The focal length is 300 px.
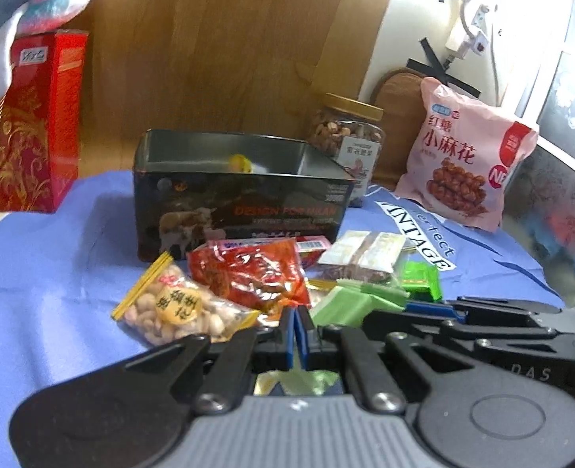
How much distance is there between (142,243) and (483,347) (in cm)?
24.5

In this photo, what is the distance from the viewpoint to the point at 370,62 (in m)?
0.41

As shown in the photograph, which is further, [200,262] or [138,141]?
[138,141]

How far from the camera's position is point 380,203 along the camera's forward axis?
44.4 centimetres

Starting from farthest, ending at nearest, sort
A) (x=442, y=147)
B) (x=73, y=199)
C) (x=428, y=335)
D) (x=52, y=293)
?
(x=442, y=147), (x=73, y=199), (x=52, y=293), (x=428, y=335)

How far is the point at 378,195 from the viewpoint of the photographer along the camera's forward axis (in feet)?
1.57

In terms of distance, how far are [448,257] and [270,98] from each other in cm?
33.7

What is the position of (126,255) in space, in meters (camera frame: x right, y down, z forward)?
(-0.140, 0.017, 0.232)

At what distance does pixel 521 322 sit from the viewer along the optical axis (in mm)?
139

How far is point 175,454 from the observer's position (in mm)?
43

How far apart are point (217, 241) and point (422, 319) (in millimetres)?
176

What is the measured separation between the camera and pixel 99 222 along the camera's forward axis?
25.5 cm

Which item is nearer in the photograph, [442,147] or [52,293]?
[52,293]

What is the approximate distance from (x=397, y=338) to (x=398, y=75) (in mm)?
478

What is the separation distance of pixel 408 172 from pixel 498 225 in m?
0.24

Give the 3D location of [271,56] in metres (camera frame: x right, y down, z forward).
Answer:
(-0.023, -0.246, 0.360)

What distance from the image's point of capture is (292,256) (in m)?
0.25

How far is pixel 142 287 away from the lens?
0.20 m

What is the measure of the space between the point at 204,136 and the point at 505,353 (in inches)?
13.05

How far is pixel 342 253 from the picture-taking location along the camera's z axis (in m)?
0.26

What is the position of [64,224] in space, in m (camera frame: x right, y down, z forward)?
(-0.224, -0.012, 0.237)

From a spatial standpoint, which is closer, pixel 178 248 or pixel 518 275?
pixel 178 248

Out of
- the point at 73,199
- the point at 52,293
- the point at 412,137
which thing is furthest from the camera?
the point at 412,137
